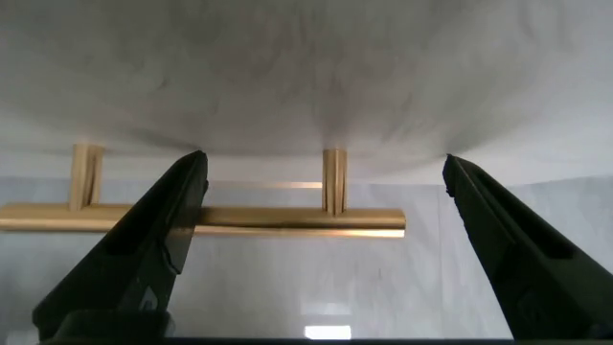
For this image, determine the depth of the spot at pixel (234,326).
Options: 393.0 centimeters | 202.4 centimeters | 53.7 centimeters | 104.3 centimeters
53.7 centimeters
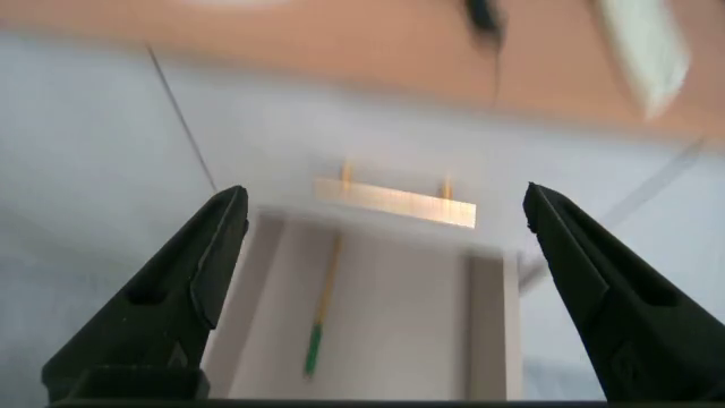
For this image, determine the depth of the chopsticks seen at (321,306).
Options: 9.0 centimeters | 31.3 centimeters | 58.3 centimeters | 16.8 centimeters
58.3 centimeters
